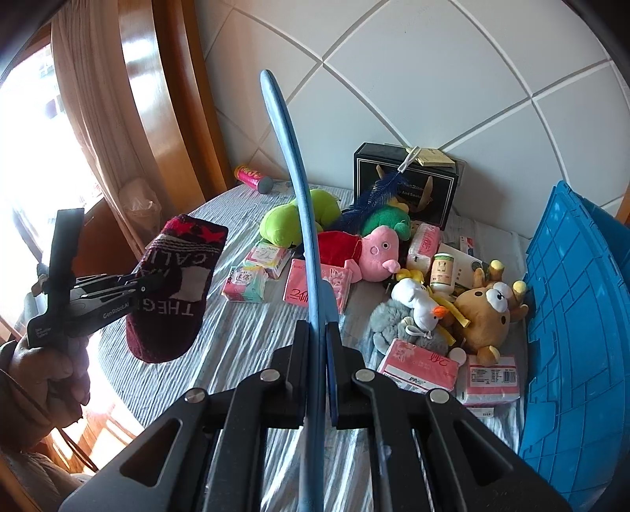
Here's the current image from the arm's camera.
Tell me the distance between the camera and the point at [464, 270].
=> 460 mm
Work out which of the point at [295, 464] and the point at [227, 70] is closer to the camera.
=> The point at [295, 464]
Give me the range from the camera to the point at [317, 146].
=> 751 mm
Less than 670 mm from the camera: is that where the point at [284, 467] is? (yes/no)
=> Yes
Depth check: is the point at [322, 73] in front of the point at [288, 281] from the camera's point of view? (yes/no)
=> No
